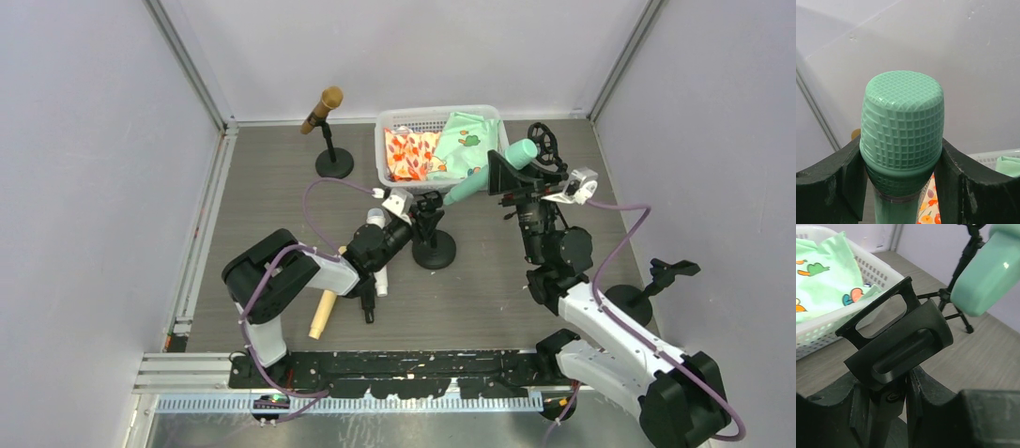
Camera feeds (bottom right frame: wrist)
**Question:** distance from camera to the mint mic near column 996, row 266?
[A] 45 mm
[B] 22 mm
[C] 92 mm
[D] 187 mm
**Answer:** C

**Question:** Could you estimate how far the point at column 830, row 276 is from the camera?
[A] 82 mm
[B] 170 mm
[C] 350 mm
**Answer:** C

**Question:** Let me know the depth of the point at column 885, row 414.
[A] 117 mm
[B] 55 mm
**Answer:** A

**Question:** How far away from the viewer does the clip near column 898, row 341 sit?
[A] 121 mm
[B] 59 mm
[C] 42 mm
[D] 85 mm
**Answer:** D

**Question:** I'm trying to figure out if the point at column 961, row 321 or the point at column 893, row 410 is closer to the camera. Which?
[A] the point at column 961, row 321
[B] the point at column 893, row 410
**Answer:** B

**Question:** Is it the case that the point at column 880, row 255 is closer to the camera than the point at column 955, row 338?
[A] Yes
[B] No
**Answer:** B

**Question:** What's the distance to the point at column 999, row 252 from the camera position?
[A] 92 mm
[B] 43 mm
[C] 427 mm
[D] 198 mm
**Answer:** A

